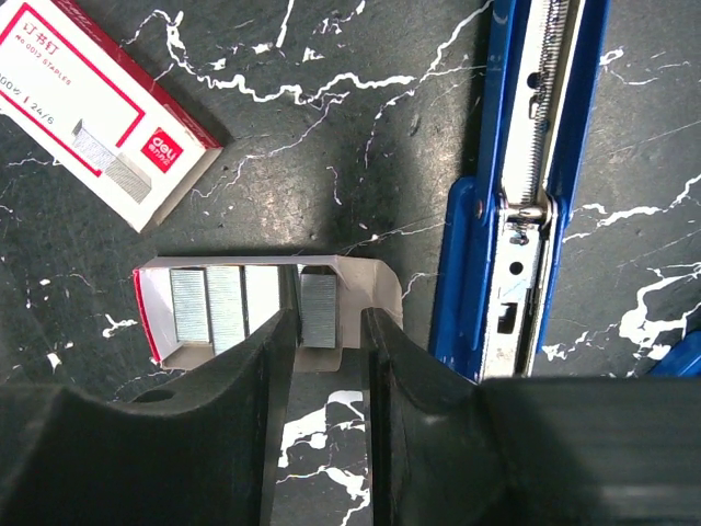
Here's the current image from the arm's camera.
Between pixel (531,119) and the stapler at pixel (537,163), how far is it?
About 1.2 centimetres.
Camera distance of the stapler at pixel (537,163)?
About 11.7 centimetres.
Can you estimate how far pixel (298,334) is from pixel (463,239)?
About 6.5 centimetres.
What distance separates pixel (463,239) from the camera?
About 13.8 centimetres.
between pixel (147,308) and pixel (210,436) which is further from camera
Pixel (147,308).
camera to pixel (435,109) distance pls
About 13.5 centimetres.
How far is pixel (147,308) to pixel (665,338)?
About 18.1 centimetres.
Judge whether pixel (665,338) lies more than 35 centimetres away from the camera.
No.
